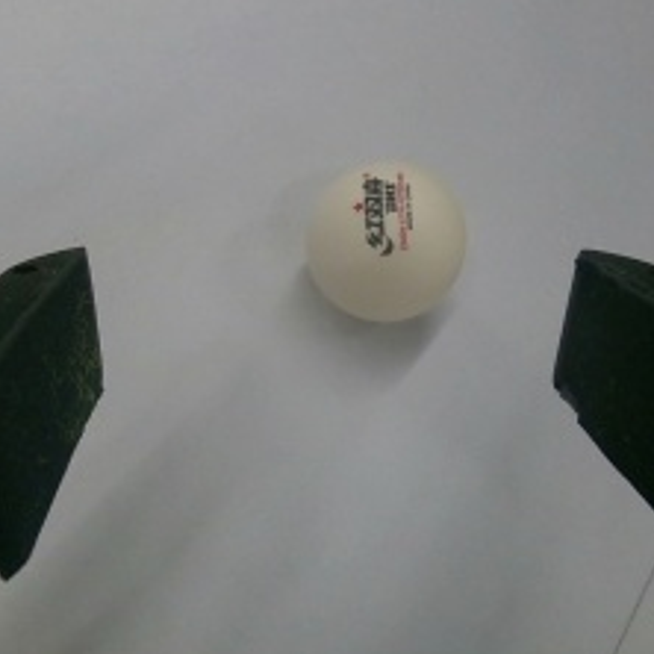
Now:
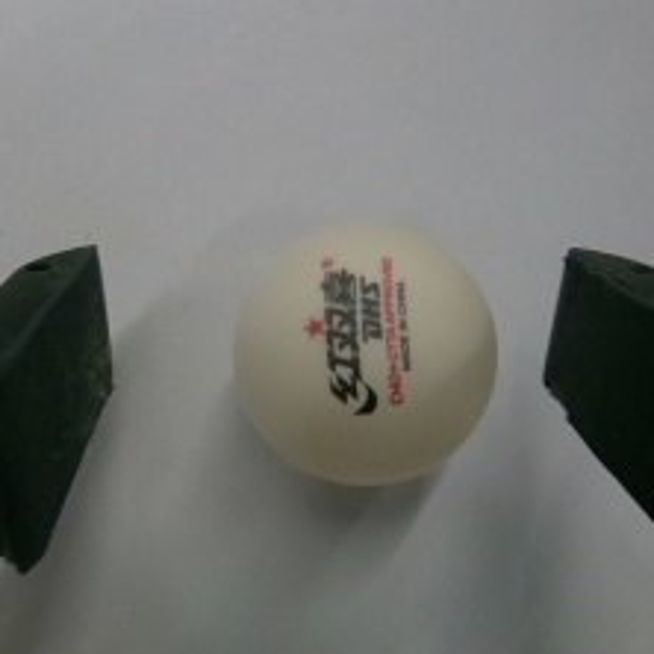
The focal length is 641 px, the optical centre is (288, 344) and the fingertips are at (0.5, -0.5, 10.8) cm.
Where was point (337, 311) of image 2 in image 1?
[372, 198]
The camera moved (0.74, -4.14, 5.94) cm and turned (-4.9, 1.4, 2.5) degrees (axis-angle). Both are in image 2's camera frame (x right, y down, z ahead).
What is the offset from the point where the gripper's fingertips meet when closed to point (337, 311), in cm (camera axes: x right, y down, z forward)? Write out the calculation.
Same point in image 1: (372, 198)
Lens distortion: small
Without the rotation = (372, 198) rotated by (4.9, -1.4, -2.5) degrees = (350, 136)
Shift in y = 136 - 311 = -175 px
Pixels from centre = 136 - 344 = -208 px
Depth = (focal length · move down - pixels from centre · move ahead) / shift = (641 · (-4.14) - (-208) · 5.94) / (-175) = (-2653.74 - (-1235.52)) / (-175) = -1418.22 / (-175) = 8.1 cm
Right of the camera = (x - centre x) · depth / focal length = (337 - 288) · 8.1 / 641 = 0.6 cm
Down from the camera = (y - centre y) · depth / focal length = (311 - 344) · 8.1 / 641 = -0.4 cm
From the fingertips = (right, down, depth) - fingertips = (0.6, -0.4, 8.1) - (0.5, -0.5, 10.8) = (0.1, 0.1, -2.7) cm
Between the fingers? maybe
